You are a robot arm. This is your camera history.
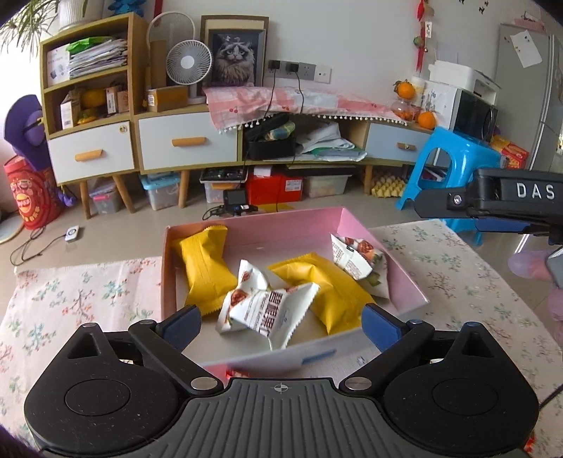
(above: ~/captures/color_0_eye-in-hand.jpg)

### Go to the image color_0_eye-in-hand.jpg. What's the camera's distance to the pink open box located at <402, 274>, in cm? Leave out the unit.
27.0

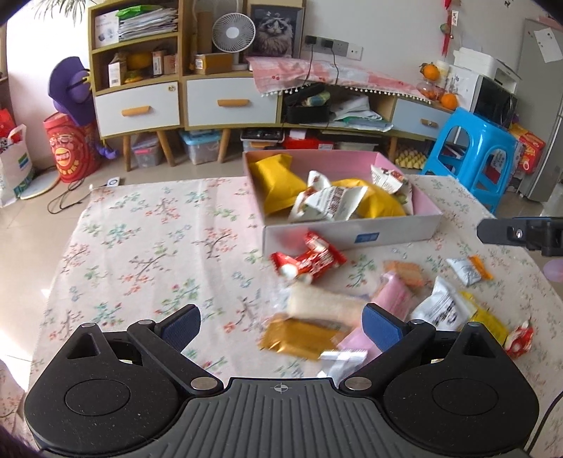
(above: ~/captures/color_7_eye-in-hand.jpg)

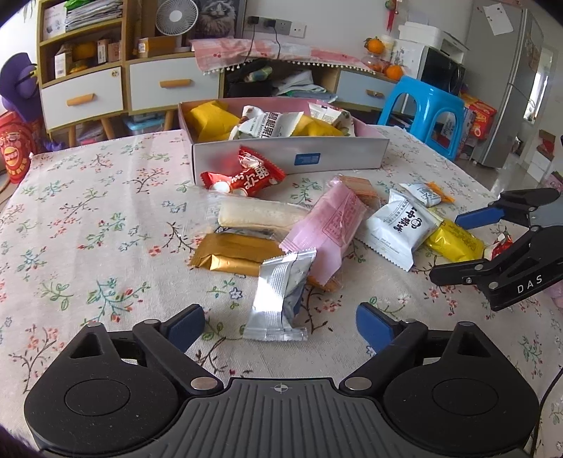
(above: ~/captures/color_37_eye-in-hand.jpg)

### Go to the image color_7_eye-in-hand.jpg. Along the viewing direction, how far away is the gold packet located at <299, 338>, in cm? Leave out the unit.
21.8

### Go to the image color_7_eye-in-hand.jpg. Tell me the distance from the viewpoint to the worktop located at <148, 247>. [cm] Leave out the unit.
29.4

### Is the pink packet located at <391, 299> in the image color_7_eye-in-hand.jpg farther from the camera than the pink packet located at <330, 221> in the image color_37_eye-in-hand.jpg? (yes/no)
yes

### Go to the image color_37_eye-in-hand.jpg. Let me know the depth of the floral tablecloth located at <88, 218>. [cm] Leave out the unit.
20.3

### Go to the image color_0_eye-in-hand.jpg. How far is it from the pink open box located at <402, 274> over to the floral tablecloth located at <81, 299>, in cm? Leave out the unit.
38.3

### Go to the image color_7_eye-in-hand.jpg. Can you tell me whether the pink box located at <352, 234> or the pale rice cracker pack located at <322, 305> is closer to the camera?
pale rice cracker pack

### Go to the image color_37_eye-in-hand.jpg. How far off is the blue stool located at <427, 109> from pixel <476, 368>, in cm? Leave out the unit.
118.0

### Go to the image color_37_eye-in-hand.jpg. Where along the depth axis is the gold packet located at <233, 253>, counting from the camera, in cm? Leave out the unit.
18.3

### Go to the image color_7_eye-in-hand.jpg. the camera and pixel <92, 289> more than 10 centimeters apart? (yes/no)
yes

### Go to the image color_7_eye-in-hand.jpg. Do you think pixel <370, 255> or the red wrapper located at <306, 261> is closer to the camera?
red wrapper located at <306, 261>

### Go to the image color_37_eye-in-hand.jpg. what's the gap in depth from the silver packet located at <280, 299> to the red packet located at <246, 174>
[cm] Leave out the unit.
8.2

